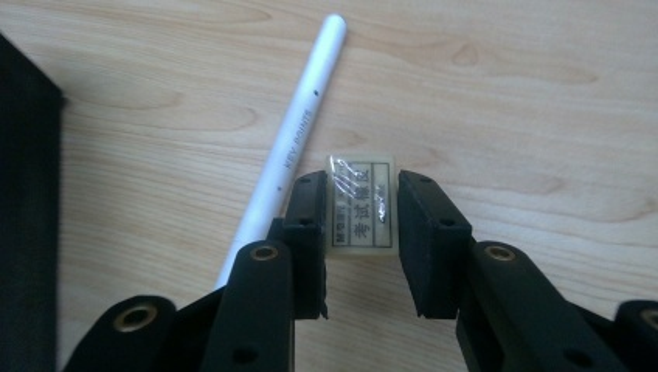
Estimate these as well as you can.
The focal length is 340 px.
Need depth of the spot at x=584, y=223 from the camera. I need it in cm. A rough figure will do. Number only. 13
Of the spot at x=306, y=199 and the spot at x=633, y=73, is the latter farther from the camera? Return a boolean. True
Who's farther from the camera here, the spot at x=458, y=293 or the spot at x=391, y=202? spot at x=391, y=202
